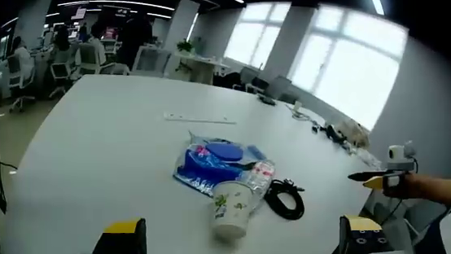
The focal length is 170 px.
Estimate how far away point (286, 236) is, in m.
0.30
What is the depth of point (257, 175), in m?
0.36
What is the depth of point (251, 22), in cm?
347.1
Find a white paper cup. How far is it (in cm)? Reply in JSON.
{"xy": [232, 194], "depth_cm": 27.1}
